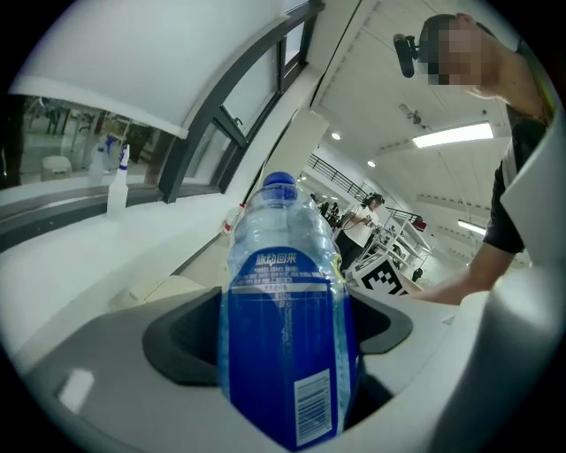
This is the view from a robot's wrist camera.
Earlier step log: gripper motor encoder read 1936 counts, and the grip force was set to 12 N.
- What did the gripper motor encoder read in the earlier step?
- The gripper motor encoder read 1936 counts.
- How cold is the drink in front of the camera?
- The photo can't show how cold the drink is.
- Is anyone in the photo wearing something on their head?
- Yes, a headset or camera.
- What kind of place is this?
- A bright indoor room with white walls and windows
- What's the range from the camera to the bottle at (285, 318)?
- About 0.07 m.
